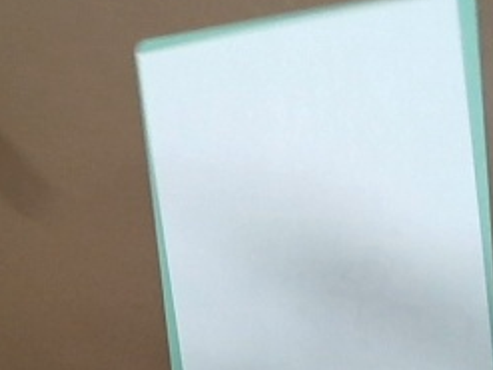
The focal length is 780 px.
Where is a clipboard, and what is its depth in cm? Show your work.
Pixel: (314, 139)
Edge pixels: (160, 255), (489, 231)
Apparent span = sqrt((489 - 160)**2 + (255 - 231)**2) = 330 px
Physical span ~ 21.9 cm
Depth = focal length * physical span / apparent span = 780 * 21.9 / 330 = 51.8 cm
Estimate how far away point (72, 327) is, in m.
0.575
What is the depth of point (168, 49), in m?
0.523
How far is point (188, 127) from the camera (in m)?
0.526
